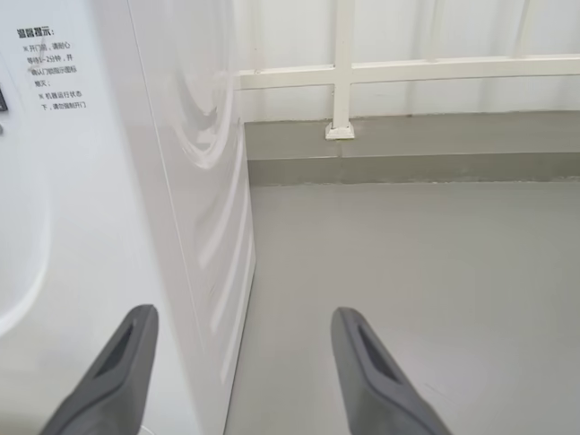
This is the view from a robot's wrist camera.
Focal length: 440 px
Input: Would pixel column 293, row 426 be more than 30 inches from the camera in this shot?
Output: Nope
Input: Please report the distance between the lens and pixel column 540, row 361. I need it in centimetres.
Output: Around 62.0 centimetres
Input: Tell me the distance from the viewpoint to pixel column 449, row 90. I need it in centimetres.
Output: Around 115.3 centimetres
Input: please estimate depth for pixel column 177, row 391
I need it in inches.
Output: Around 15.2 inches
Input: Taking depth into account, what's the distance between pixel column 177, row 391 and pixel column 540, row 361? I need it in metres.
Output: Around 0.497 metres
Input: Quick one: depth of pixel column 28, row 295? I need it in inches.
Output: Around 13.0 inches
